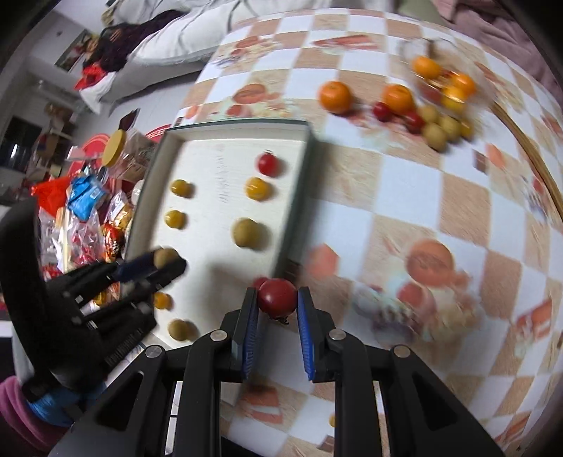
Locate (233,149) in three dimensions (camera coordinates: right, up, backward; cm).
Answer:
(-5.1, 10.9, -24.0)

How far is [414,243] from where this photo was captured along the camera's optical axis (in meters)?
0.166

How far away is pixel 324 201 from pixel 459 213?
0.457 feet

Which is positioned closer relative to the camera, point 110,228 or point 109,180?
point 110,228

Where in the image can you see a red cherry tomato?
(278,295)

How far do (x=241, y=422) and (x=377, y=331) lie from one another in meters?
0.191

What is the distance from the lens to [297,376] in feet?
0.605

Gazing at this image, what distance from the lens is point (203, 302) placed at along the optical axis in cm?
22.5

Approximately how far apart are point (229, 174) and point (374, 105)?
17.8 centimetres

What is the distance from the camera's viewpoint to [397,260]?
170 millimetres

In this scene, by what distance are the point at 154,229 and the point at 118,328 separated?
19.9 cm

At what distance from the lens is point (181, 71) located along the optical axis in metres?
0.951

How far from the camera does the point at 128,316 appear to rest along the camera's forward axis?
10.6 centimetres

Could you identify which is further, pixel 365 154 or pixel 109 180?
pixel 109 180

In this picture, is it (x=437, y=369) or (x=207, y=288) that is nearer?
(x=437, y=369)

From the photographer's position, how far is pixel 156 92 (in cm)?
132.0

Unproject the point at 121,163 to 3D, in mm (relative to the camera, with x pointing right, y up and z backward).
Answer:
(-395, 195, -423)

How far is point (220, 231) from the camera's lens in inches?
8.98
